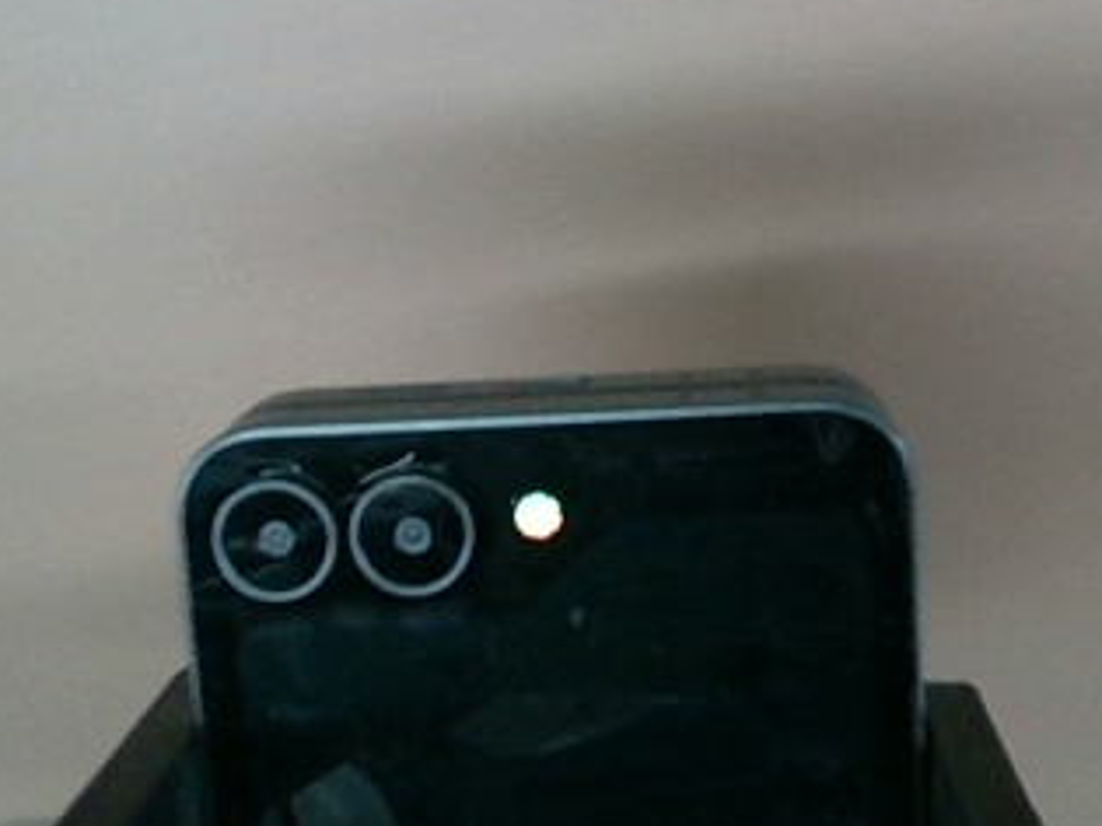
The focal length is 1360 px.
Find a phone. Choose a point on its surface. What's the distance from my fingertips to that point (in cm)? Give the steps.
Where the fingertips would meet: pixel (576, 727), depth: about 16.4 cm
Phone: pixel (561, 680), depth: about 14.0 cm
Ahead = object depth - fingertip depth = 14.0 - 16.4 = -2.4 cm
Right of the fingertips: about 0.0 cm
Down from the fingertips: about -1.4 cm
Distance = sqrt(ahead^2 + right^2 + down^2) = sqrt((-2.4)^2 + 0.0^2 + (-1.4)^2) = 2.8 cm
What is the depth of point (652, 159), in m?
0.30
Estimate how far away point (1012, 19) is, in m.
0.30
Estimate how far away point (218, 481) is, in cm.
13.6
